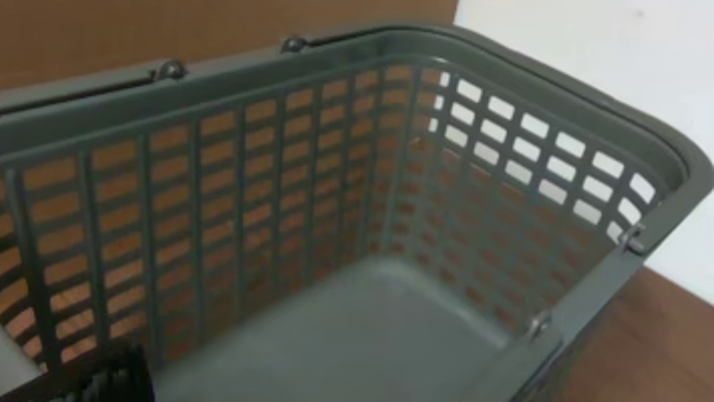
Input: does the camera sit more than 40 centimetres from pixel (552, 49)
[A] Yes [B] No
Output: A
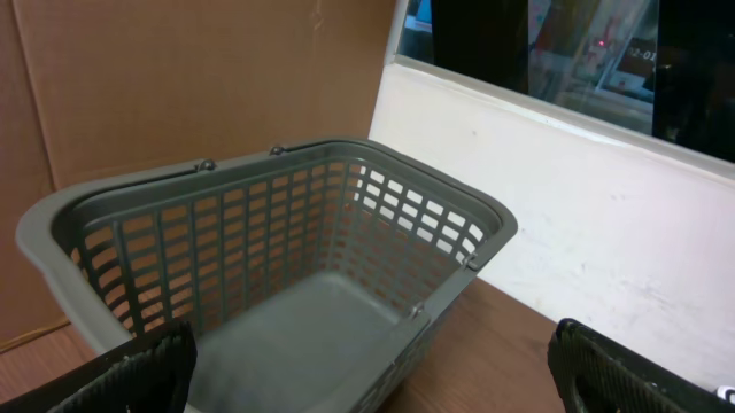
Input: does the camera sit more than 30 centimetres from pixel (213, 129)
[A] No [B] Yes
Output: B
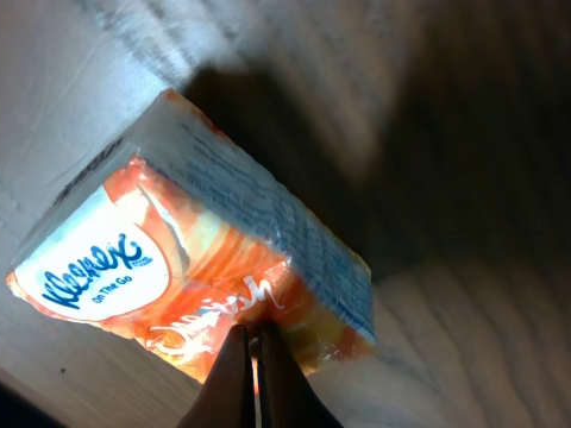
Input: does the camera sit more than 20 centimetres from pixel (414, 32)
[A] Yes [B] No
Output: B
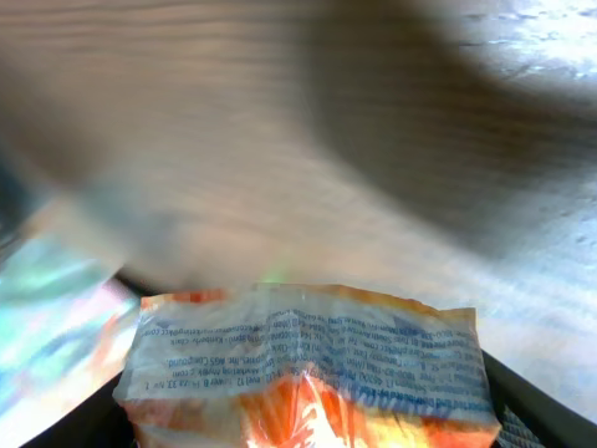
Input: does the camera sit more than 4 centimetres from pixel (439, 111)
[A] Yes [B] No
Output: A
